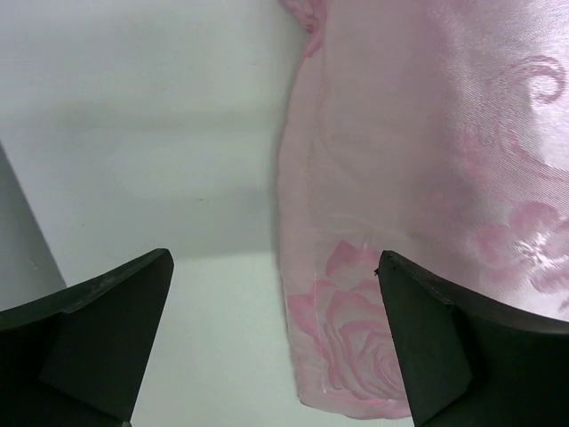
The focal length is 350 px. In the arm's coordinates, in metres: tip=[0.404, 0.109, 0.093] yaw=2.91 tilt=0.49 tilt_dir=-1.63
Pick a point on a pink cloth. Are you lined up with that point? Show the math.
Pink cloth: at (425, 149)
Going straight down, the gripper lands at: (289, 194)
Offset right in the picture ≈ 0.063 m
Offset up in the picture ≈ 0.042 m
Picture right, in the arm's axes = (cos(yaw), sin(yaw)) = (cos(2.91), sin(2.91)) = (-0.973, 0.230)
Picture up, in the arm's axes = (-sin(yaw), cos(yaw)) = (-0.230, -0.973)
Move = offset right × picture right + offset up × picture up = 0.063 × (-0.973, 0.230) + 0.042 × (-0.230, -0.973) = (-0.071, -0.026) m
Goal = tip + move = (0.404, 0.109) + (-0.071, -0.026) = (0.333, 0.083) m
Length of the move = √((-0.071)² + (-0.026)²) = 0.076 m
Lined up (within 0.02 m)? 0.076 ≥ 0.02, so no
